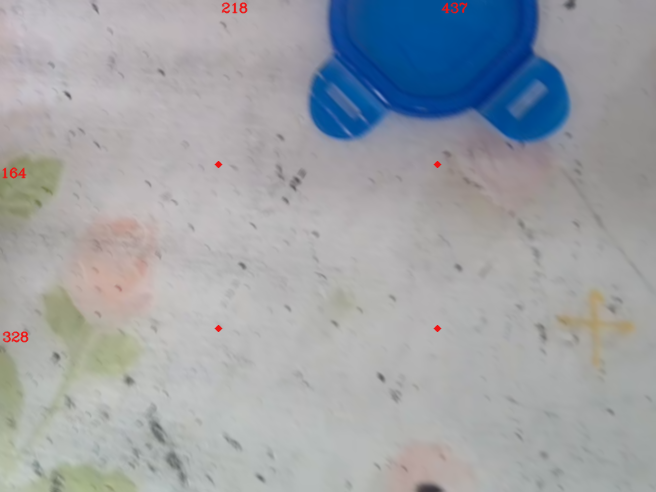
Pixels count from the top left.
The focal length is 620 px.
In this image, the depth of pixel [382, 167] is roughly 28.4 centimeters.
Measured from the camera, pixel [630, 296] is 27.8 centimeters away.
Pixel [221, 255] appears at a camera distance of 28.1 centimeters.
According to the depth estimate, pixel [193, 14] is 29.1 centimeters from the camera.
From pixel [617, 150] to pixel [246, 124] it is 15.3 centimeters.
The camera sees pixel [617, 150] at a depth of 28.4 centimeters.
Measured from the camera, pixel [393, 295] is 27.9 centimeters away.
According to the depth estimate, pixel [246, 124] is 28.6 centimeters from the camera.
